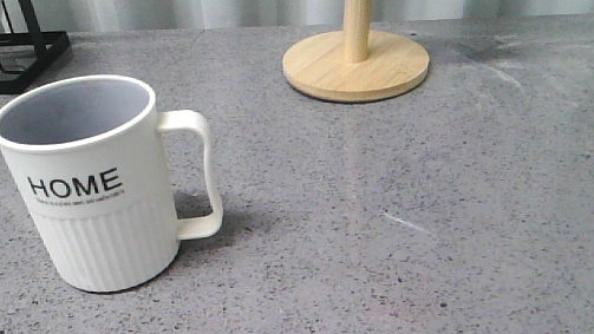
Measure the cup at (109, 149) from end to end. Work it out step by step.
True size: about 11.7 cm
Endpoints: (75, 78), (166, 267)
Size in the image = sqrt((166 - 75)^2 + (267 - 78)^2) = 210 px
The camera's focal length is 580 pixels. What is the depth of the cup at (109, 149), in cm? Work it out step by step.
Distance = focal length * true size / size in the image = 580 * 11.7 / 210 = 32.3 cm
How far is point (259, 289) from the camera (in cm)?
32.1
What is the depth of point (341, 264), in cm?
33.1
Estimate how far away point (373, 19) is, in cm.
66.2
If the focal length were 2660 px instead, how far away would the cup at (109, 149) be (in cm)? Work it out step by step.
Distance = focal length * true size / size in the image = 2660 * 11.7 / 210 = 148.2 cm
